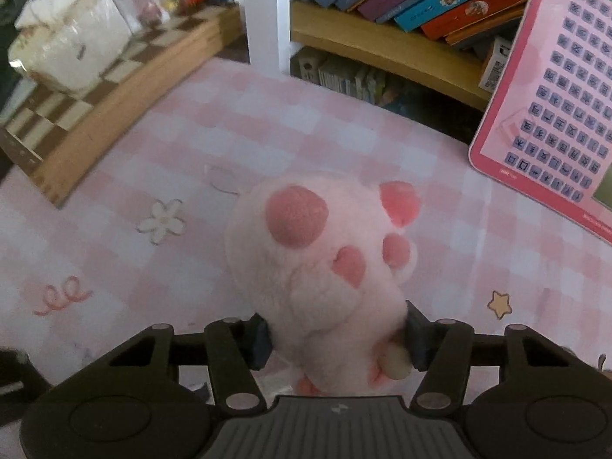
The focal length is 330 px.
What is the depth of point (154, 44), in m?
0.243
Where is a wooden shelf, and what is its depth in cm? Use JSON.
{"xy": [392, 48], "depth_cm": 27.3}
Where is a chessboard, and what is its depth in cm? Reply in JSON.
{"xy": [87, 105], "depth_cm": 19.8}
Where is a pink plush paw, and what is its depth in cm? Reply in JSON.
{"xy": [314, 253], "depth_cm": 9.5}
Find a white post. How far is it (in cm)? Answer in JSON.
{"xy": [262, 5], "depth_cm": 24.0}
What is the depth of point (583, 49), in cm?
16.5
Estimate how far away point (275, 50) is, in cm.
28.2
